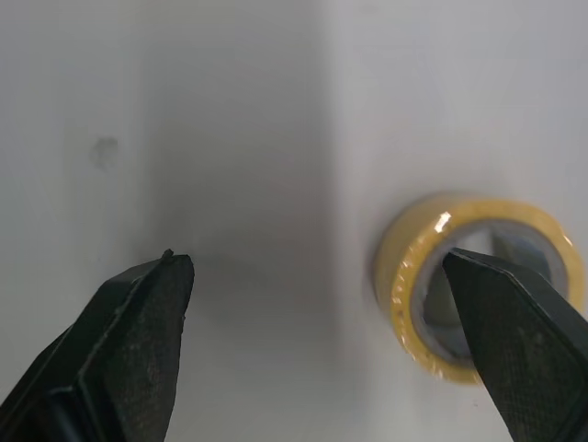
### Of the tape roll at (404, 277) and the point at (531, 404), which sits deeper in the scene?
The tape roll at (404, 277)

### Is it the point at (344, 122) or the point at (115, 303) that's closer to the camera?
The point at (115, 303)

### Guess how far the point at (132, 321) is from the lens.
6.2 centimetres

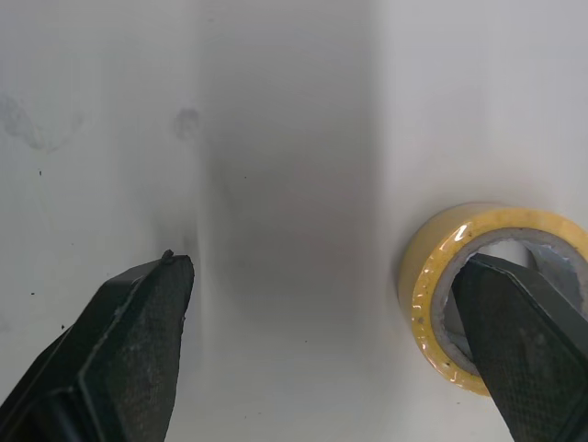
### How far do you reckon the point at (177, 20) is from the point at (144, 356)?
8.0 centimetres

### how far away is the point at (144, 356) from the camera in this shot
6.5 centimetres

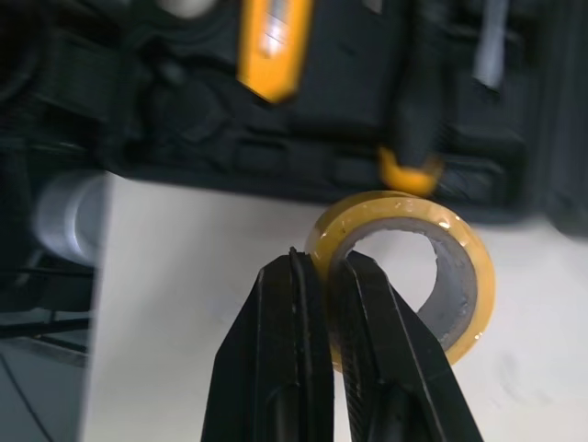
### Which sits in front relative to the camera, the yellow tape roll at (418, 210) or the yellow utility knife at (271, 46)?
The yellow tape roll

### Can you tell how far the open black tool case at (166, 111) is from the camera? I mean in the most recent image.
17.1 centimetres

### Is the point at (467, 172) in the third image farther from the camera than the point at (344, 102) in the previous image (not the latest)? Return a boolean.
True

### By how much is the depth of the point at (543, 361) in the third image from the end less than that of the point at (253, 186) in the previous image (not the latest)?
3.6 centimetres

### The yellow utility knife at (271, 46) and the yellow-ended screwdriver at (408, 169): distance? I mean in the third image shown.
8.1 centimetres

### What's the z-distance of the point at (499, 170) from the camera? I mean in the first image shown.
10.1 centimetres

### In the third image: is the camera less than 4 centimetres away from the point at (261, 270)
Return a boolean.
False

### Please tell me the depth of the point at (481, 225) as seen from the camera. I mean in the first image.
8.4 centimetres

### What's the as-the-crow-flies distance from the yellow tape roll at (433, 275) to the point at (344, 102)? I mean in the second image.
4.9 centimetres

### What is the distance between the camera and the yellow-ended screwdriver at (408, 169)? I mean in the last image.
14.7 centimetres

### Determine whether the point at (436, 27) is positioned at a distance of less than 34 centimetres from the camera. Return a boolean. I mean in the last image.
True

